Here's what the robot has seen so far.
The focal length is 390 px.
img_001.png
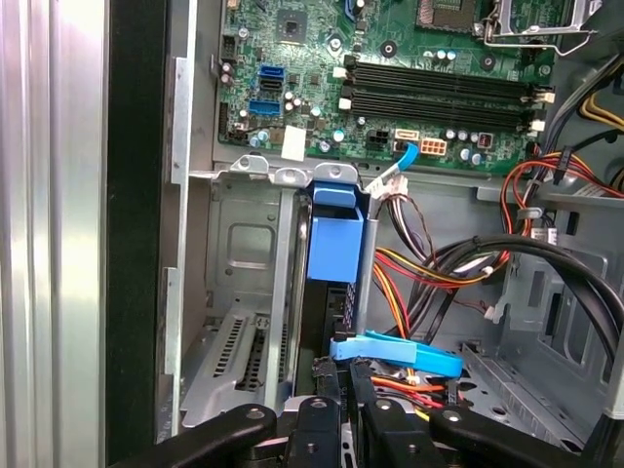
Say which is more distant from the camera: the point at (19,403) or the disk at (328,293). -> The point at (19,403).
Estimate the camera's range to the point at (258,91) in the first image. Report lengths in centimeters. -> 28.2 cm.
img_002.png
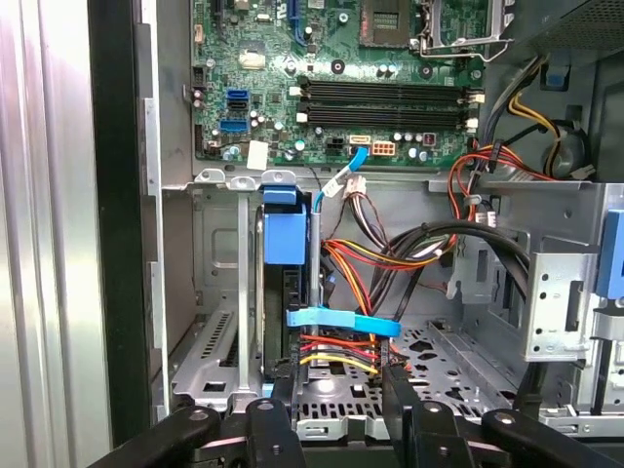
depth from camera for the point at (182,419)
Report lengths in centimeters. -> 10.2 cm.
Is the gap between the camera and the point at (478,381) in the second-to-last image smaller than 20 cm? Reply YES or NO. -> NO.
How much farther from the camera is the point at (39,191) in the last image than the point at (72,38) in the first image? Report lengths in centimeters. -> 5.4 cm.
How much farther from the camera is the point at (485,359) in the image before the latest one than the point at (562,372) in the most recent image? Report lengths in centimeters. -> 9.3 cm.
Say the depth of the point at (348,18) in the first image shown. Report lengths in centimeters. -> 27.7 cm.
